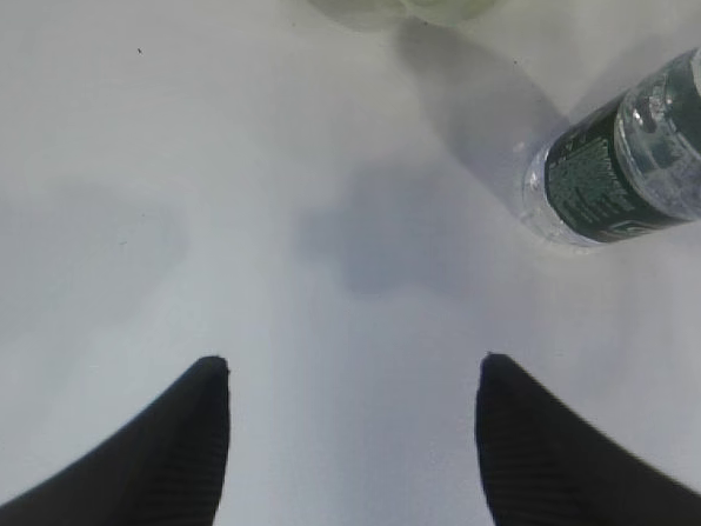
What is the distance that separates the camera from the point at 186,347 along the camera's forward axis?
26.1 centimetres

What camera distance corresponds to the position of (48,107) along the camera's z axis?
26.4 centimetres

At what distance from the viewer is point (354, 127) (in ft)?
0.946

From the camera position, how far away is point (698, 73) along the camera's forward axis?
7.40 inches

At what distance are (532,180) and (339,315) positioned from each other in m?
0.116

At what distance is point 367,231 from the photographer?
11.12 inches

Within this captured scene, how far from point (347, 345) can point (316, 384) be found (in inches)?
0.89

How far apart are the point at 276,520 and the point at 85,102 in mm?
208

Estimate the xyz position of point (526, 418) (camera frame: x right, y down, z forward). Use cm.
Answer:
(2.8, 2.5, 9.3)

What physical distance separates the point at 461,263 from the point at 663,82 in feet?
0.394

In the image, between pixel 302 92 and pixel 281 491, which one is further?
pixel 302 92

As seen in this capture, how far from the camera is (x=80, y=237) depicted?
0.259 meters

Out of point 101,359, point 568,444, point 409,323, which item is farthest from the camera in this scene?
point 409,323

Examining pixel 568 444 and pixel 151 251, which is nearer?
pixel 568 444

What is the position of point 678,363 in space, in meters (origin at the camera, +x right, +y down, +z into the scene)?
(0.167, 0.051, 0.302)

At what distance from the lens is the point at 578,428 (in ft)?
0.295

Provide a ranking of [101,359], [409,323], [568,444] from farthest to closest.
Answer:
[409,323], [101,359], [568,444]

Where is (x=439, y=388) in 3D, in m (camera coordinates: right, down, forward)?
(0.042, 0.060, 0.279)

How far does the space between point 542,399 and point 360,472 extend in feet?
0.610

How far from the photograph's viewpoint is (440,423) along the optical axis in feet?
0.909

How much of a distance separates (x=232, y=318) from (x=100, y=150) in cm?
9.9

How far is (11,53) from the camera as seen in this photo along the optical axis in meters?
0.264
